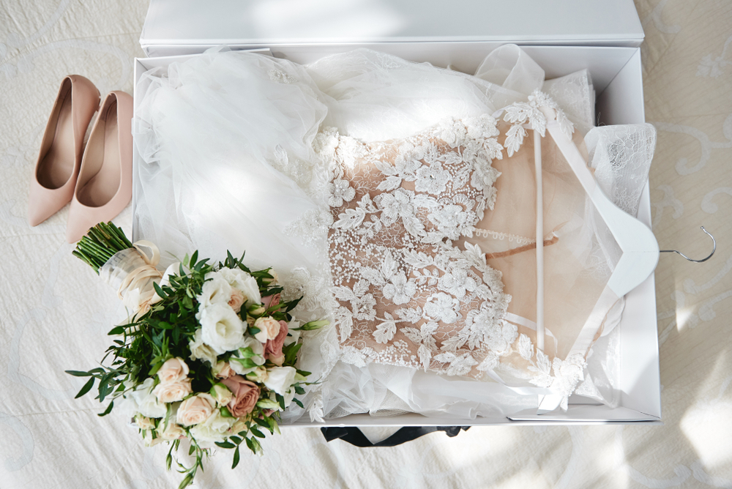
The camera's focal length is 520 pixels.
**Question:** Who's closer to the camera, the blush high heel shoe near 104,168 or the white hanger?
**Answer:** The white hanger.

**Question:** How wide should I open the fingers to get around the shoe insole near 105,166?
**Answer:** 0.06 meters.

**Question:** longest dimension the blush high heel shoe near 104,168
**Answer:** 0.24 meters.

